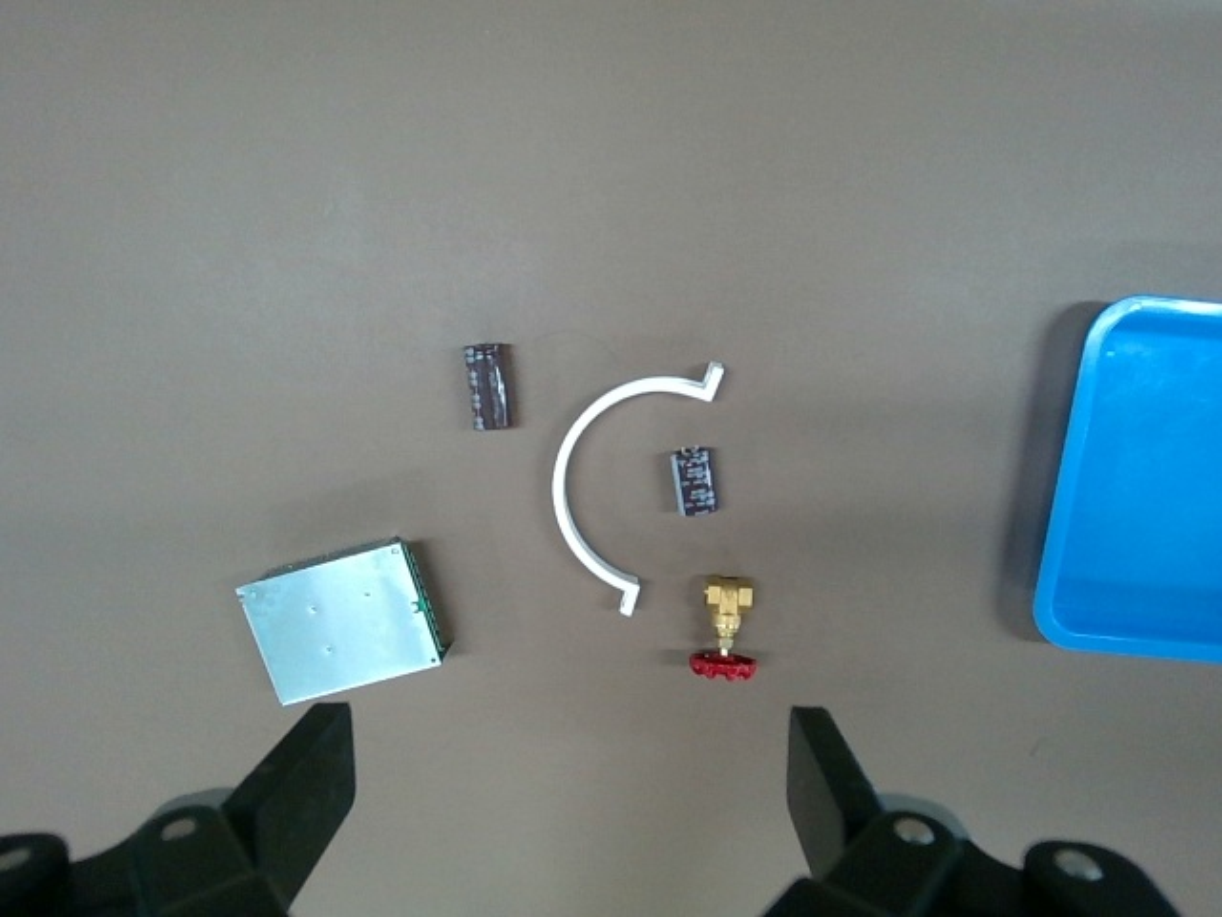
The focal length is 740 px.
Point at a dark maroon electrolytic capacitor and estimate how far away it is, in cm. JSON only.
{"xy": [485, 358], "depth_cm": 52.6}
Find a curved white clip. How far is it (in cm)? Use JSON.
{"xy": [659, 383], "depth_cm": 52.7}
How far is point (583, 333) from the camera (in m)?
0.547
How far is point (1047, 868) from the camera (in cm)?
9.6
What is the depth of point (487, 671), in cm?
59.1
